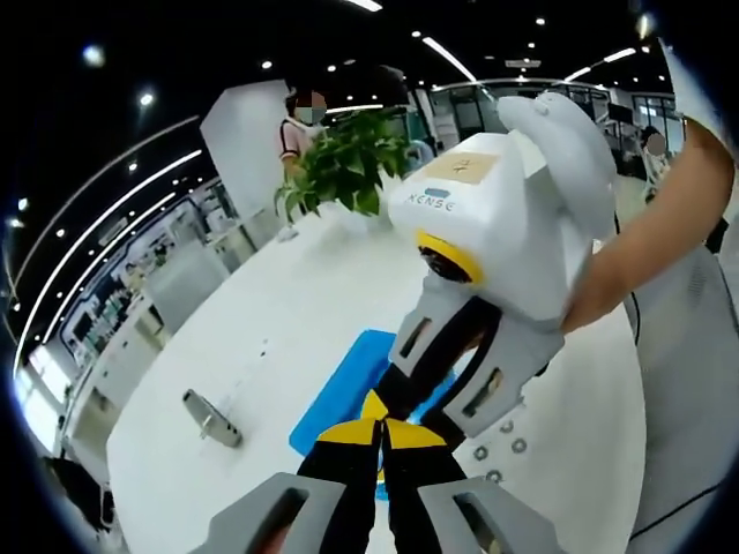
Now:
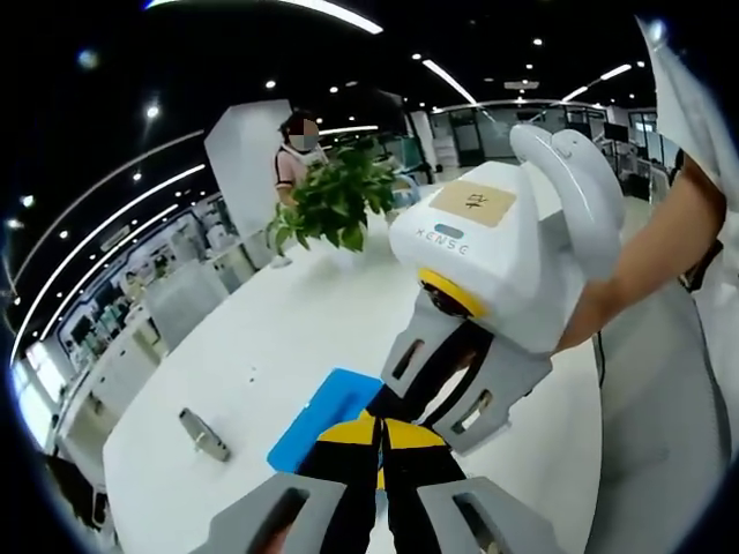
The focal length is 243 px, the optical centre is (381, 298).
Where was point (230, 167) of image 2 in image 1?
[228, 151]
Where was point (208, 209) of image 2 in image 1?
[206, 195]
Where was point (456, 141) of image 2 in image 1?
[457, 119]
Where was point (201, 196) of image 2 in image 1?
[199, 183]
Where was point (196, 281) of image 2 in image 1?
[198, 262]
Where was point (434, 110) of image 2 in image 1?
[434, 88]
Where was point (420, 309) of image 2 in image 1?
moved
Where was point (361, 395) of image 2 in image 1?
hidden
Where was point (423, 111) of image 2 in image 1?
[422, 89]
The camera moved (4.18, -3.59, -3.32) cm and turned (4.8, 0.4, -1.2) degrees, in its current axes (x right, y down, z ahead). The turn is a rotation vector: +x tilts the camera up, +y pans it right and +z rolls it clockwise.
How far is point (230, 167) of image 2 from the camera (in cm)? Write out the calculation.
In image 1: (228, 151)
Lens distortion: too large to triangulate
Depth ≈ 273.0 cm
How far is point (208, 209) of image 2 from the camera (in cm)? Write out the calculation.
In image 1: (206, 195)
Lens distortion: too large to triangulate
Depth ≈ 351.5 cm
